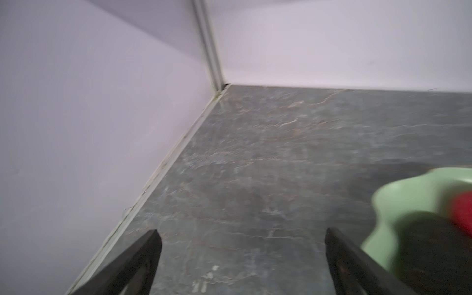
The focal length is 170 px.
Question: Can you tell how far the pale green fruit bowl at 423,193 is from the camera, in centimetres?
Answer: 16.6

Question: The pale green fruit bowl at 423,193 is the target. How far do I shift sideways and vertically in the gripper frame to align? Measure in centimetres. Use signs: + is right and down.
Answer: [18.7, 2.7]

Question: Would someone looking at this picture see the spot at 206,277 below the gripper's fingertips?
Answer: yes

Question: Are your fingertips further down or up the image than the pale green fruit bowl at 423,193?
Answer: down

